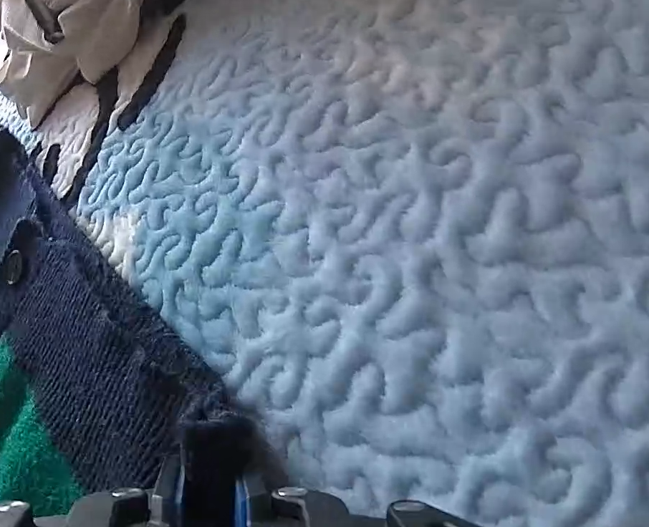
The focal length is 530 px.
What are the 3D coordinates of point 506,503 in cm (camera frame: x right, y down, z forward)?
(4.8, 5.7, 11.9)

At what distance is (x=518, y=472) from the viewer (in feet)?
0.395

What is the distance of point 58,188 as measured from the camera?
0.315 m

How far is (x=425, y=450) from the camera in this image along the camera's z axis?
5.34 inches

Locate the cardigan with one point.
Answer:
(1,408)

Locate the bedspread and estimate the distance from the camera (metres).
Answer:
[481, 278], 0.147 metres

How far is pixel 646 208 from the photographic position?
0.128 meters

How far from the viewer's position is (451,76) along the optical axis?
18.0cm

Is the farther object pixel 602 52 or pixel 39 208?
pixel 39 208

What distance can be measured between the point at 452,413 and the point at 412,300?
0.116ft

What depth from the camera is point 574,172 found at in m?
0.143

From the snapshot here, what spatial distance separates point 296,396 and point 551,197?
9.8 centimetres

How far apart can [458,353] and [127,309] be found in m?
0.123

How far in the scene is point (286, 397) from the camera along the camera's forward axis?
0.541 feet

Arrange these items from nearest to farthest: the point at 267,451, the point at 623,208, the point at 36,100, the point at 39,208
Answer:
the point at 623,208 → the point at 267,451 → the point at 39,208 → the point at 36,100

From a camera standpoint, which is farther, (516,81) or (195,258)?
(195,258)

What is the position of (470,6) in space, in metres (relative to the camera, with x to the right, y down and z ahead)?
(0.061, -0.101, 0.188)

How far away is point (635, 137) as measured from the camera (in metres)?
0.136

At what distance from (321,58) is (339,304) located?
11.3cm
